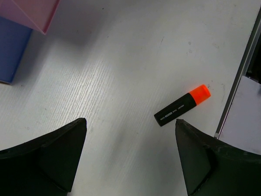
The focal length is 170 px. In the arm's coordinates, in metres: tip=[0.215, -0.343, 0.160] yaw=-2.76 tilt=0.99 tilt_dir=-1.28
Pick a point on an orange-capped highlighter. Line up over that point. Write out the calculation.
Orange-capped highlighter: pixel (183, 106)
Going straight down, the gripper lands at: (122, 121)
Offset right in the picture: about 0.103 m
Offset up in the picture: about 0.026 m
Picture right, in the arm's axes = (cos(yaw), sin(yaw)) = (cos(-2.76), sin(-2.76)) = (-0.928, -0.372)
Picture up, in the arm's axes = (-sin(yaw), cos(yaw)) = (0.372, -0.928)
Move = offset right * picture right + offset up * picture up = 0.103 * (-0.928, -0.372) + 0.026 * (0.372, -0.928) = (-0.086, -0.062) m
New position = tip + move = (0.215, -0.343) + (-0.086, -0.062) = (0.129, -0.405) m
Length of the move = sqrt((-0.086)^2 + (-0.062)^2) = 0.106 m
Already lined up (within 0.02 m)? 0.106 >= 0.02, so no
